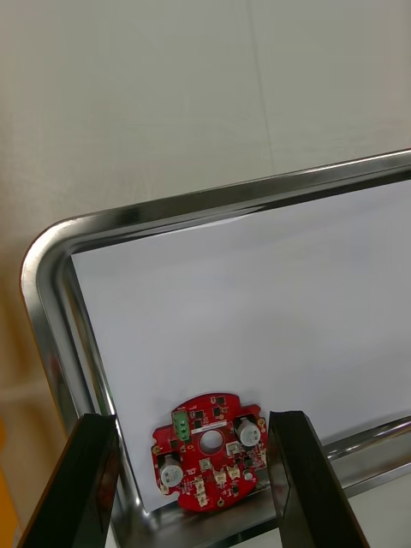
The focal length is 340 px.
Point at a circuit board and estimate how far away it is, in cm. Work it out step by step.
Position in the image: (209, 451)
Opposite edges: (209, 394), (209, 510)
Span in the image = 510 − 394 = 116 px
True span ≈ 9.1 cm
Depth = focal length × true span ÷ span in the image = 340 × 9.1 ÷ 116 = 26.7 cm
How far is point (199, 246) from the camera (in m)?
0.241
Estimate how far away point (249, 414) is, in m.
0.264
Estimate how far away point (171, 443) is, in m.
0.251
